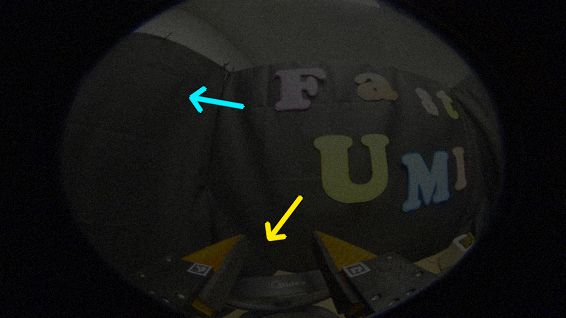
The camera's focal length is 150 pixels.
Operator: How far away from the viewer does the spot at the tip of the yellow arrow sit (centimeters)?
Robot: Estimated at 57.7 centimeters.
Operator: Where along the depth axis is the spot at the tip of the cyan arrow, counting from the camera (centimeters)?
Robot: Roughly 64.1 centimeters from the viewpoint.
